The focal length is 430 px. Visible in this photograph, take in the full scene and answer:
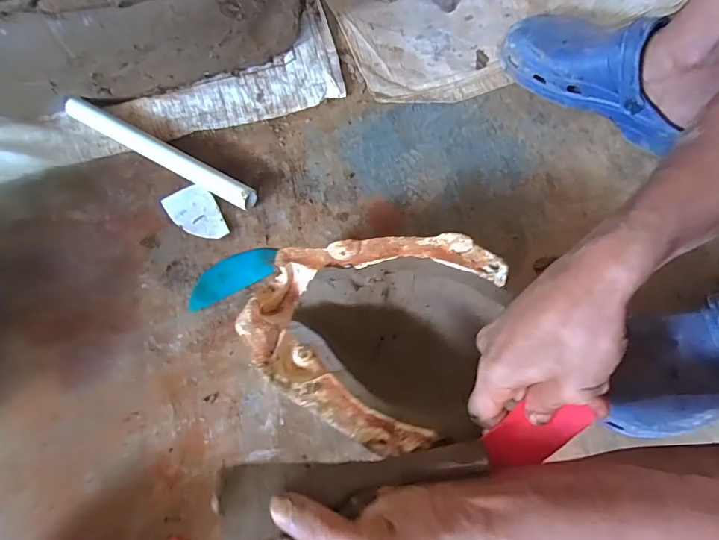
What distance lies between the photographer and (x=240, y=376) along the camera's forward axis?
0.440 metres

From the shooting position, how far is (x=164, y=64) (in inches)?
20.01

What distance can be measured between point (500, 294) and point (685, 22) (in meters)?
0.336

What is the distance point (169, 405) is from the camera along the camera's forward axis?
16.94 inches

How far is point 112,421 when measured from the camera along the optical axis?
0.424 meters

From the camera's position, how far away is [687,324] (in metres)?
0.381

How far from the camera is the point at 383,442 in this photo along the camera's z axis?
0.334 metres

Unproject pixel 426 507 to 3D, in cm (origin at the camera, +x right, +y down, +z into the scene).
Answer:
(4.3, 15.3, 27.5)

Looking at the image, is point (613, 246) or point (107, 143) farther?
point (107, 143)

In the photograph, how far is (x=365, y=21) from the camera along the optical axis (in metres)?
0.590

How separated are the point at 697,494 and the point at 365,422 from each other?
0.218 meters

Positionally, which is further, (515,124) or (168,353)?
(515,124)

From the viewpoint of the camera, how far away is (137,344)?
17.72 inches

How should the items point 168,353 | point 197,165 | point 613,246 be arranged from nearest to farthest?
point 613,246 → point 168,353 → point 197,165

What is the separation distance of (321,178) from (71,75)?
0.305m

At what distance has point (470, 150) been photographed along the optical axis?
0.529 m

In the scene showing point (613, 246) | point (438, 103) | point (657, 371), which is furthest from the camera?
point (438, 103)

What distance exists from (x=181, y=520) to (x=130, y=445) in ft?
0.284

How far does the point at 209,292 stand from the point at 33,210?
9.50 inches

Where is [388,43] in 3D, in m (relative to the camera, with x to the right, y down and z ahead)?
(0.039, -0.307, 0.579)

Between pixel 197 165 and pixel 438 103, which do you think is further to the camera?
pixel 438 103

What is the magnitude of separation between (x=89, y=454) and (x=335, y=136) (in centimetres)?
43.2

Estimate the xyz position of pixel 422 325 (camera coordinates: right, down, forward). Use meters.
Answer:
(0.065, 0.057, 0.441)
